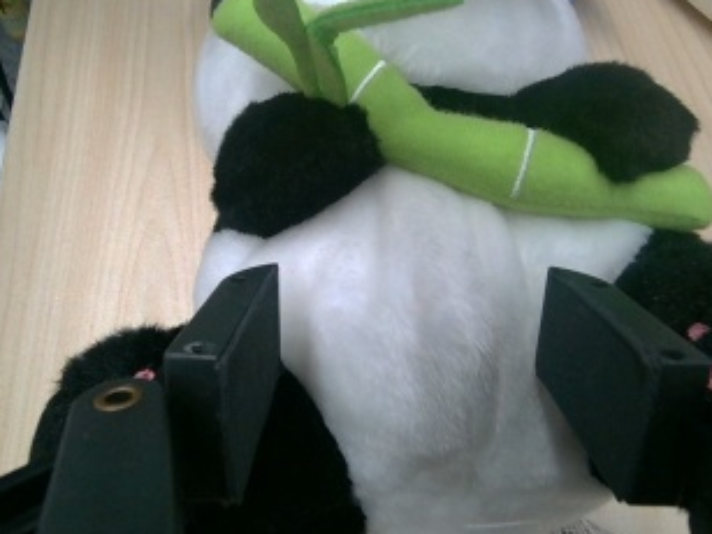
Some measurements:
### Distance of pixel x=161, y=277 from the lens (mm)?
211 mm.

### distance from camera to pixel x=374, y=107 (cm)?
11.6 cm.

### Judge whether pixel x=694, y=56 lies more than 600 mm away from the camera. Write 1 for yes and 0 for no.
0

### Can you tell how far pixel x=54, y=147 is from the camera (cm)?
23.2 cm.

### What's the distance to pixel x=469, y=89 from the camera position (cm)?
12.6 cm.

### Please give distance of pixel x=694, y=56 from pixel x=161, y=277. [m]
0.305 m.

